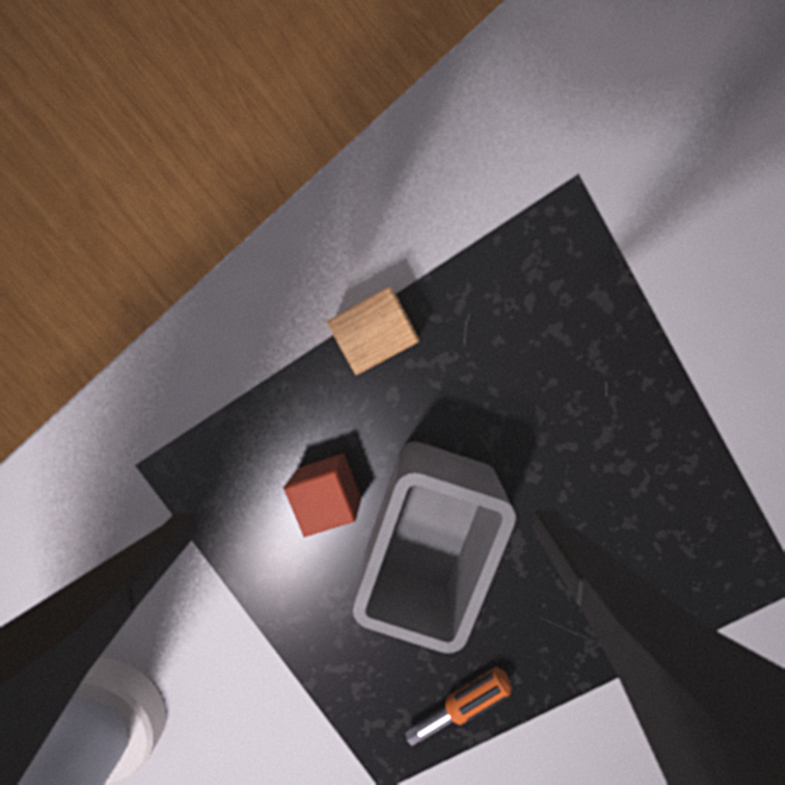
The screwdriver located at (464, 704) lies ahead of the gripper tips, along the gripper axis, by 125 millimeters.
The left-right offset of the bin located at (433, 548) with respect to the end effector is 36 millimeters to the right.
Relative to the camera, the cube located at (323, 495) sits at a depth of 271 millimeters.
